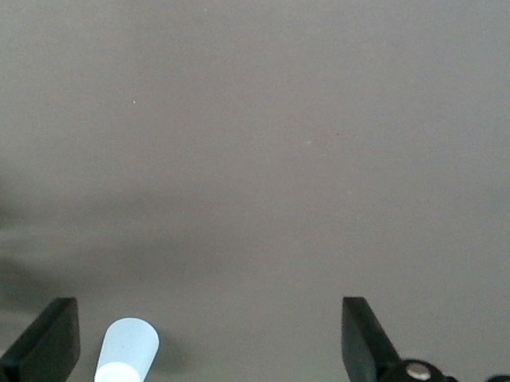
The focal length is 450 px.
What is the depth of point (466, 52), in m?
0.543
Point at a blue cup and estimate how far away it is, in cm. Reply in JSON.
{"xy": [127, 359], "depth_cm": 55.4}
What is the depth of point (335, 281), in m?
0.614
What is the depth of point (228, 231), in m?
0.595
